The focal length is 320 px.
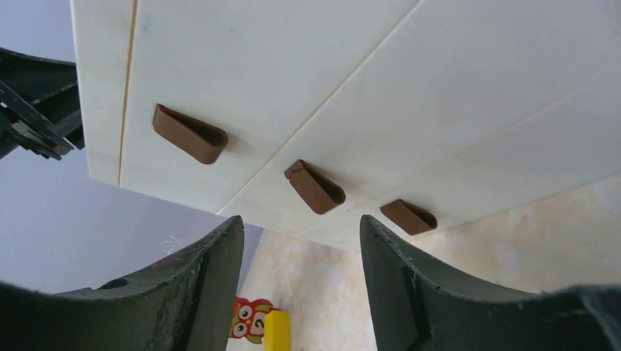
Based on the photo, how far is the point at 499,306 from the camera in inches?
1.71

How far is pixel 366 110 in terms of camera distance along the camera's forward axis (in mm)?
134

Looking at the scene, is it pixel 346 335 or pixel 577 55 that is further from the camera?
pixel 346 335

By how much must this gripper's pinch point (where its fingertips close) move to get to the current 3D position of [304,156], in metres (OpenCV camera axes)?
(0.000, -0.032, 0.024)

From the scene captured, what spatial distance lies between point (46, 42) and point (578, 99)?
65.7 cm

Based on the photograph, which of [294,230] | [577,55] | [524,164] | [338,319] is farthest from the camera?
[338,319]

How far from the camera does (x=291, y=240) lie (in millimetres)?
487

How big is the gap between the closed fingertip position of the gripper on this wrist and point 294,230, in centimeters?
14.7

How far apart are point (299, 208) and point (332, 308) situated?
0.155 metres

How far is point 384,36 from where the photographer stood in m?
0.102

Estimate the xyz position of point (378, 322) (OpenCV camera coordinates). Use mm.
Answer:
(24, 51, 111)

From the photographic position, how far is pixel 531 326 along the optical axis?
0.138ft

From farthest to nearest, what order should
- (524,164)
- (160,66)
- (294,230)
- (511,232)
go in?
(294,230), (511,232), (524,164), (160,66)

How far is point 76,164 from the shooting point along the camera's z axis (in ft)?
1.735

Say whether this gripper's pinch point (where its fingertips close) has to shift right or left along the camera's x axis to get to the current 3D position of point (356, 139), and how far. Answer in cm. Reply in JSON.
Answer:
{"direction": "right", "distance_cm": 2.6}

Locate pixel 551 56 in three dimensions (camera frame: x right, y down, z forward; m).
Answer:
(0.079, -0.040, 0.103)

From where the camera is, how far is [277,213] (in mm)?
256

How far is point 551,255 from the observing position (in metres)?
0.168

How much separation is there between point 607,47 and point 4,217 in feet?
2.358

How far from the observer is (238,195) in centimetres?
23.3

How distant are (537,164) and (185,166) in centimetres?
19.7

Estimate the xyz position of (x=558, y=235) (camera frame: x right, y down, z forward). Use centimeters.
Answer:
(13.3, 3.1, 16.8)

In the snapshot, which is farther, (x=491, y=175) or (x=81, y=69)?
(x=491, y=175)

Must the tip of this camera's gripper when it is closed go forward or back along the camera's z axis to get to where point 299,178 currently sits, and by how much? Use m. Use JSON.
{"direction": "forward", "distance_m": 0.032}

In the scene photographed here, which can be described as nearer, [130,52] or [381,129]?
[130,52]

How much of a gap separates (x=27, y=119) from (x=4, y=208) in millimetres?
403
